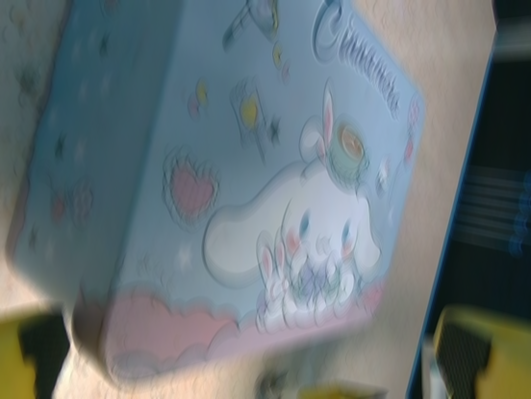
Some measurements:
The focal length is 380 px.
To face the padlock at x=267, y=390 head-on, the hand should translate 1.5 centimetres to the right and 18.7 centimetres down.
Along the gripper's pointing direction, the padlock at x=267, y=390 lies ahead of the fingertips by 11.4 centimetres.
